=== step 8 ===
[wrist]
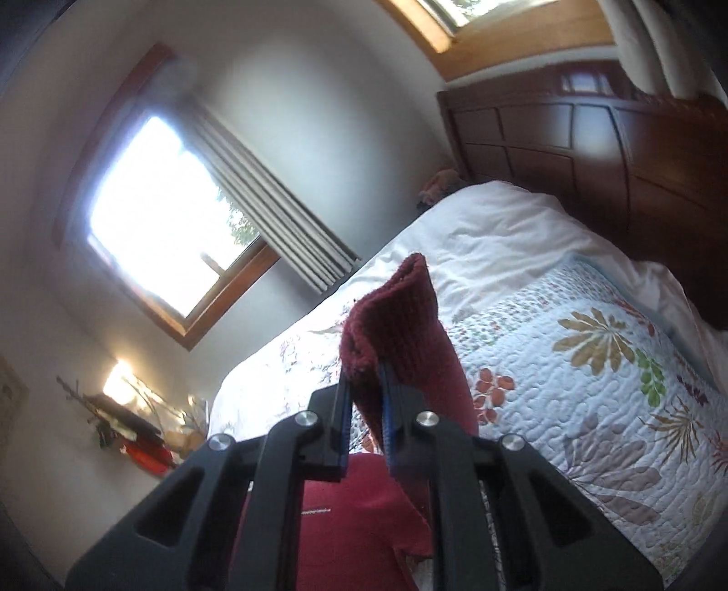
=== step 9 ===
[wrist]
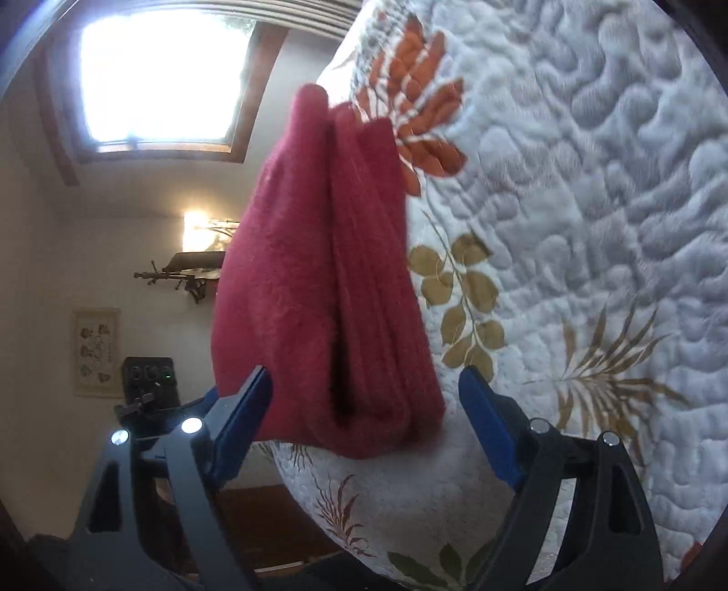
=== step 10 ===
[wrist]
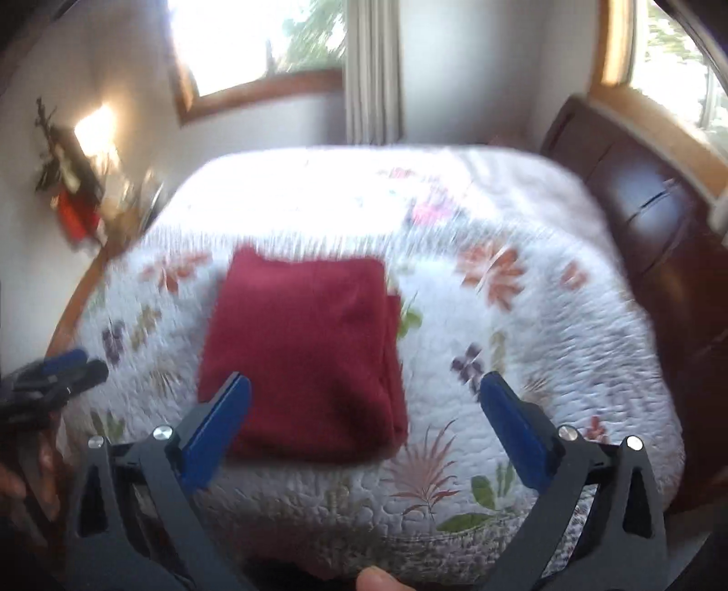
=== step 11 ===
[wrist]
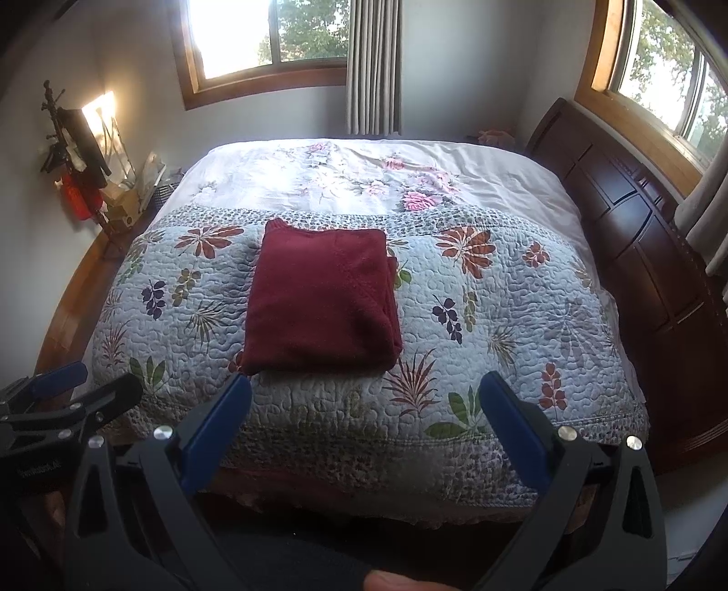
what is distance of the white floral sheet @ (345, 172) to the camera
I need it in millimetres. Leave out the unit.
1117
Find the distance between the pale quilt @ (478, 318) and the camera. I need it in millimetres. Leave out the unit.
552
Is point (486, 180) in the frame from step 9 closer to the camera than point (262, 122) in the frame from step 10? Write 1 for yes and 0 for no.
1
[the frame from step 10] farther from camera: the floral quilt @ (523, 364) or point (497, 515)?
floral quilt @ (523, 364)
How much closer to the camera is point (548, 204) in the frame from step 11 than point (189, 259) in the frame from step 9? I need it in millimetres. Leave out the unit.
1198
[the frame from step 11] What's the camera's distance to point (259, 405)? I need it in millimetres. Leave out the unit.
389
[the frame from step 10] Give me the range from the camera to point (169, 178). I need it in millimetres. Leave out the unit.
1922
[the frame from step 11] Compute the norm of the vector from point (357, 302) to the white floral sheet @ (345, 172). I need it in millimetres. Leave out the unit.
867
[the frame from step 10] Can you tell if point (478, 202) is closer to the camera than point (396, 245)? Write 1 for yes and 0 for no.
0
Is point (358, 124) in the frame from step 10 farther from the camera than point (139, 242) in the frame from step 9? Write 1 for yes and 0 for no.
0
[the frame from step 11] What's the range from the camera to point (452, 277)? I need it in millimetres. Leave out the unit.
547
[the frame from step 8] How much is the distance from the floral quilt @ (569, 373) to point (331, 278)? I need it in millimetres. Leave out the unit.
1678
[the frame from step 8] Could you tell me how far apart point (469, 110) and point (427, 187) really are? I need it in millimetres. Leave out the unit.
768
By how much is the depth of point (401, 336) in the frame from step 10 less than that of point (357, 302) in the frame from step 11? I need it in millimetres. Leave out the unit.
86
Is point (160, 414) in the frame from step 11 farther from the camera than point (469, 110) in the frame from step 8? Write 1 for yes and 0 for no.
0
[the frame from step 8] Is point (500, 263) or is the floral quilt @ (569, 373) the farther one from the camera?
point (500, 263)
